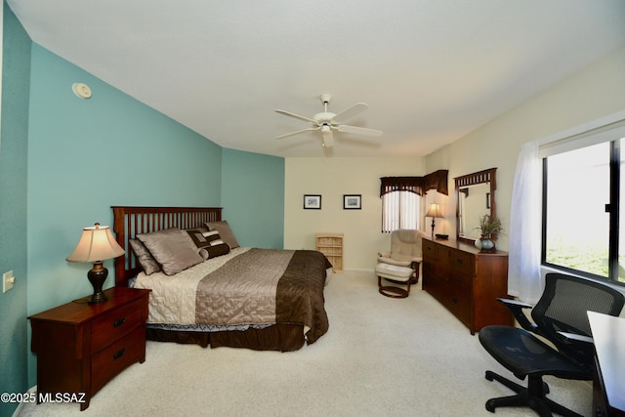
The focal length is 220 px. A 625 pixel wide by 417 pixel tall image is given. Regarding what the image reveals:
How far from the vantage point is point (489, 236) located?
2.73 metres

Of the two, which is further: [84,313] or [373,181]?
[373,181]

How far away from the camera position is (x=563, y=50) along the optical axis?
1.62 meters

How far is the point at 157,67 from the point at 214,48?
65cm

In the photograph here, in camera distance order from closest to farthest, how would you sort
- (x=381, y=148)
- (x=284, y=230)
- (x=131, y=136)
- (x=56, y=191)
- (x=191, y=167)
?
(x=56, y=191), (x=131, y=136), (x=191, y=167), (x=381, y=148), (x=284, y=230)

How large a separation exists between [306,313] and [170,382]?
46.3 inches

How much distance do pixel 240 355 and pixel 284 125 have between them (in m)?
2.81

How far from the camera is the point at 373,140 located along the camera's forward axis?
3.73 meters

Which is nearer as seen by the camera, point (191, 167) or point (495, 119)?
point (495, 119)

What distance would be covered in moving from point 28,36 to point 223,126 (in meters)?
1.86

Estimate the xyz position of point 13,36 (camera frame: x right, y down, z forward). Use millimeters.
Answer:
(-1948, -1119, 1444)

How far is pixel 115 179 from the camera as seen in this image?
7.49 feet

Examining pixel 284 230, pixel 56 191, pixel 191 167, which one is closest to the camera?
pixel 56 191

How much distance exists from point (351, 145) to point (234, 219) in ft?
8.98

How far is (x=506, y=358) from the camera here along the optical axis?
56.6 inches

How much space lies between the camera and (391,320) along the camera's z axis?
275 centimetres

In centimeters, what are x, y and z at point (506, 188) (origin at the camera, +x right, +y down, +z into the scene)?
(231, -23, 265)

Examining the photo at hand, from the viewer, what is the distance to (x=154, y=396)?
5.31 ft

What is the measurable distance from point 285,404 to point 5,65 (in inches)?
113

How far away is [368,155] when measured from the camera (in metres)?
4.79

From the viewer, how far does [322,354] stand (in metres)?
2.10

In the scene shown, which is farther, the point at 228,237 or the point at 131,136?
the point at 228,237

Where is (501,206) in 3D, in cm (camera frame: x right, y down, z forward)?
(232, -2, 272)
